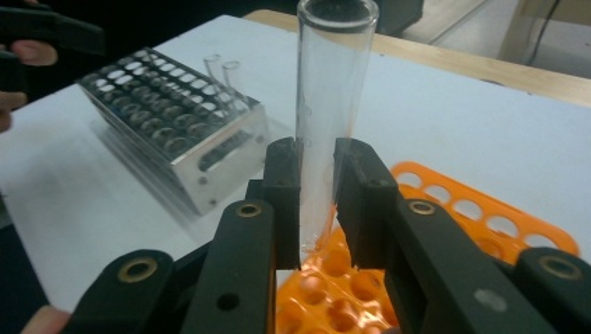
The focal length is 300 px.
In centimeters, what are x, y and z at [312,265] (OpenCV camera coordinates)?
(1.1, 6.3, 19.5)

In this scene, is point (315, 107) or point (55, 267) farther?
point (55, 267)

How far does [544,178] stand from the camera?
0.28 meters

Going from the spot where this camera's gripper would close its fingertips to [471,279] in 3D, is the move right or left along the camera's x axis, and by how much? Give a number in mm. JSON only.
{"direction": "right", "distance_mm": 22}

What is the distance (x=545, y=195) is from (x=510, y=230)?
0.340 ft

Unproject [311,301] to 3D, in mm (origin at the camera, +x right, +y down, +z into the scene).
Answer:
(10, 81, 181)

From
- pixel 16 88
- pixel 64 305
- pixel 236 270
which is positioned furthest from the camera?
pixel 64 305

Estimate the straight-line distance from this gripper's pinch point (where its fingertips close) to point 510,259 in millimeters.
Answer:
148

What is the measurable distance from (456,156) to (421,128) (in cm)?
5.3

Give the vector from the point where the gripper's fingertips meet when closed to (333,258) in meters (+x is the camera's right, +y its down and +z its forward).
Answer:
(0.016, 0.053, 0.086)

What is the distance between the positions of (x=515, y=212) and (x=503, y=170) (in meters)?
0.10

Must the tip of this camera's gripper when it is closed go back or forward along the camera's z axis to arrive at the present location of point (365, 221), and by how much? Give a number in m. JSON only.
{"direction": "back", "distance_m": 0.032}

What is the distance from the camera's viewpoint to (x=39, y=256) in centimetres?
28.5

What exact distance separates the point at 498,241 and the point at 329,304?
0.375ft

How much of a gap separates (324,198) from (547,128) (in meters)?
0.35

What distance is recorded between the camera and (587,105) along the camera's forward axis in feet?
1.19

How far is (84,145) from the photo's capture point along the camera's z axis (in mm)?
399

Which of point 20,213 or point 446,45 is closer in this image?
point 20,213

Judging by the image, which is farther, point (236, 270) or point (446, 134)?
point (446, 134)

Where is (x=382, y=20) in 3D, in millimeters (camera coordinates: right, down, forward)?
(447, -750, 1541)

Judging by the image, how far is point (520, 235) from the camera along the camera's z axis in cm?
19.2

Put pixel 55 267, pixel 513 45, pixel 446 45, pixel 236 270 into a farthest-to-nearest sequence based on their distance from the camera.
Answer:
pixel 446 45
pixel 513 45
pixel 55 267
pixel 236 270

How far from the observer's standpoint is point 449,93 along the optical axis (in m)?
0.38

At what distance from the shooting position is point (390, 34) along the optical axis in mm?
1683

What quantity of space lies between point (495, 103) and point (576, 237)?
180 mm

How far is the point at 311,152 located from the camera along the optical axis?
8.2cm

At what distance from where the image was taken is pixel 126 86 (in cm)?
34.3
